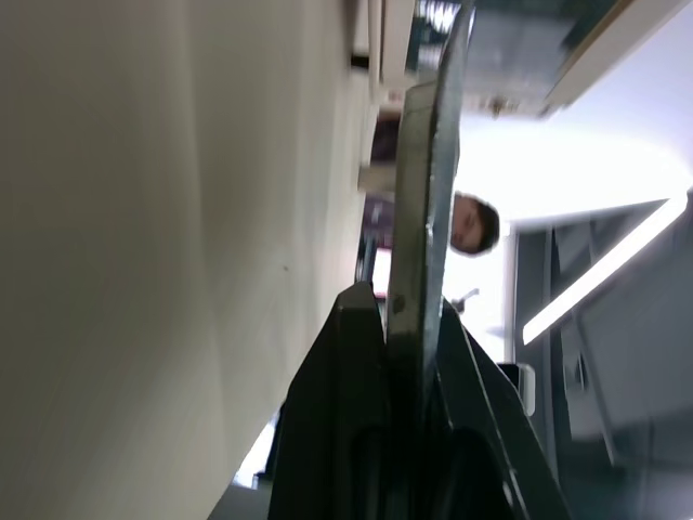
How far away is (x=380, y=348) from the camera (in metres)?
0.067

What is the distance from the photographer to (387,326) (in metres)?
0.066
